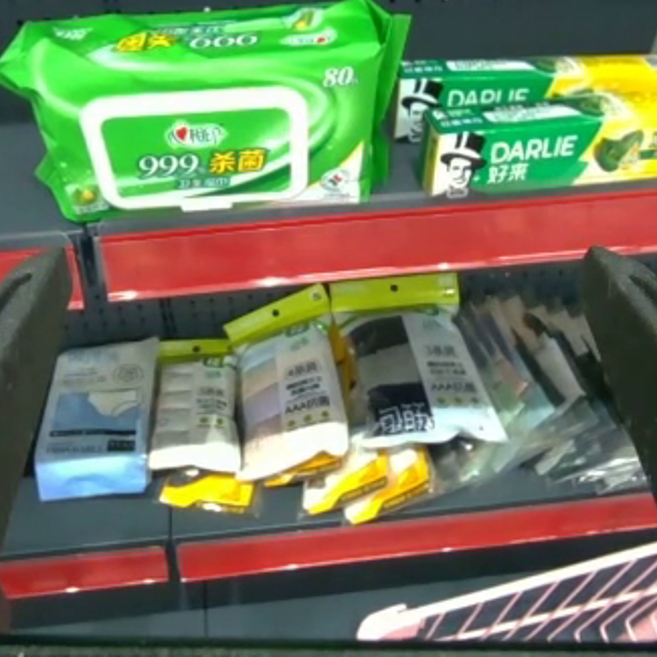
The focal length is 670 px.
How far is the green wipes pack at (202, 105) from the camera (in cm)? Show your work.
True size ≈ 10.9 cm
Edges: (195, 12), (210, 206)
Size in the image = √((210 - 195)² + (206 - 12)²) = 195 px
Depth = focal length × true size / size in the image = 670 × 10.9 / 195 = 37.5 cm
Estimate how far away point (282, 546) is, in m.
0.821
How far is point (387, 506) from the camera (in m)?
0.853
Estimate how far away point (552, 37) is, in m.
0.604
